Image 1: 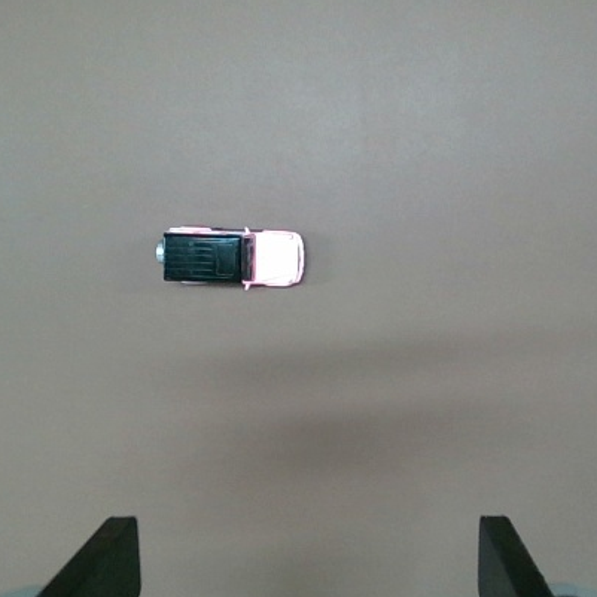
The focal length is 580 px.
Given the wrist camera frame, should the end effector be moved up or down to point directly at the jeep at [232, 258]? up
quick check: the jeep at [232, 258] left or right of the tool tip left
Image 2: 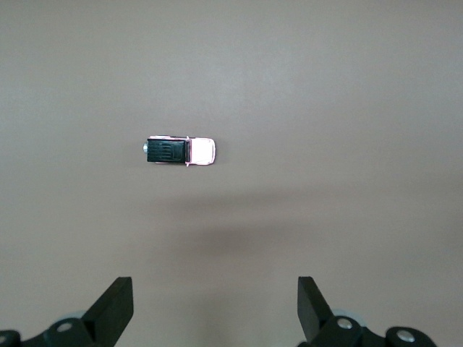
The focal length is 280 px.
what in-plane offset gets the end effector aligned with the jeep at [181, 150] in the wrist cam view left 8.4 centimetres, then up 8.0 centimetres
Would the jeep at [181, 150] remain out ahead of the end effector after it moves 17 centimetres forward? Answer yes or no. yes
